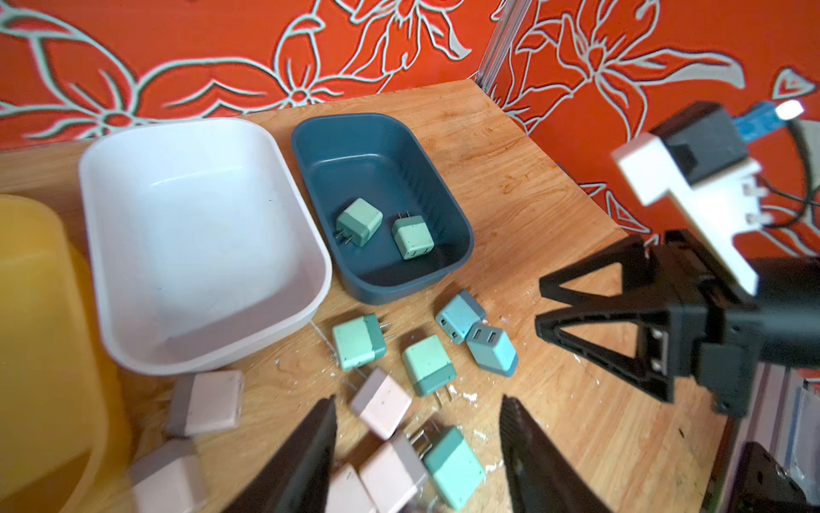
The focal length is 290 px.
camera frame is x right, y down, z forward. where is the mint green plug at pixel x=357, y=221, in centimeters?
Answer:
(-6.9, -3.0, 34.9)
